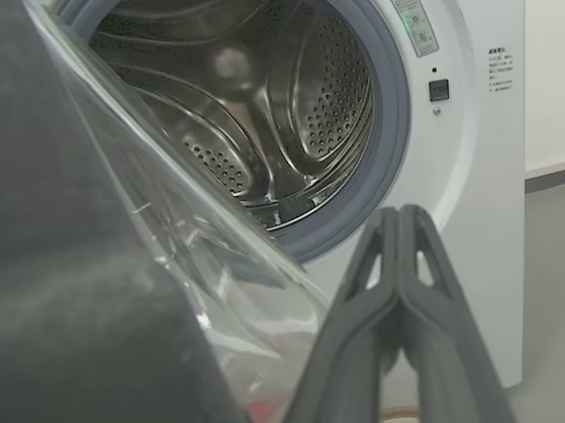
What depth would a depth sensor at the camera report for the spot at pixel <304, 33>, in metres? Digits only.
0.841

Need depth of the spot at pixel <257, 99> from the camera. Answer in metres. Digits only.
0.879

Camera distance of the spot at pixel <551, 8>, in metres? Digits only.
1.032

Say the depth of the spot at pixel <265, 90>. Answer in metres. Digits only.
0.875

What's the length of the vector from the spot at pixel <551, 8> to the spot at pixel <257, 99>, in metres? Digits only.
0.733

Looking from the camera, how much further away is the spot at pixel <208, 14> than the spot at pixel <428, 163>, in metres? Digits only.
0.268

What depth would a depth sensor at the camera report for the spot at pixel <231, 170>, in metres? Digits only.
0.905

